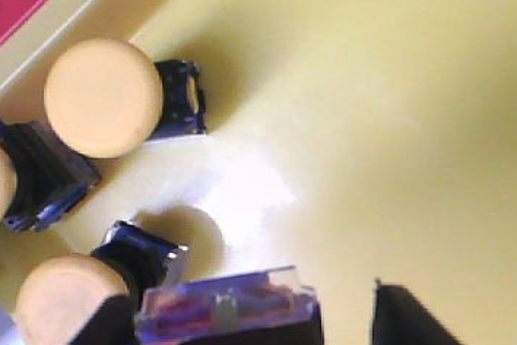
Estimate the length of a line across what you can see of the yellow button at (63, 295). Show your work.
True span ≈ 3.5 cm
Edges: (21, 334), (101, 261)
Span in pixels = √((101 - 21)² + (334 - 261)²) = 108 px
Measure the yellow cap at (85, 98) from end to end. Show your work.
True span ≈ 3.8 cm
Edges: (44, 98), (162, 98)
Span in pixels = 162 - 44 = 118 px
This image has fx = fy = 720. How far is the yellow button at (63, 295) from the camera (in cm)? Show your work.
Distance from the camera = focal length × true span / span in pixels = 720 × 3.5 / 108 = 23.3 cm
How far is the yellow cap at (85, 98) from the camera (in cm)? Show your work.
Distance from the camera = focal length × true span / span in pixels = 720 × 3.8 / 118 = 23.2 cm
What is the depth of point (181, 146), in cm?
30.3
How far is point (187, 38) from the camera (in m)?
0.302
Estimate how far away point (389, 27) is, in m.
0.287
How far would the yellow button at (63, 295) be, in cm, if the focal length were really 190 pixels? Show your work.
Distance from the camera = focal length × true span / span in pixels = 190 × 3.5 / 108 = 6.2 cm
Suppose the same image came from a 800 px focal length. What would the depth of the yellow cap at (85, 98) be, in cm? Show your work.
Distance from the camera = focal length × true span / span in pixels = 800 × 3.8 / 118 = 25.8 cm
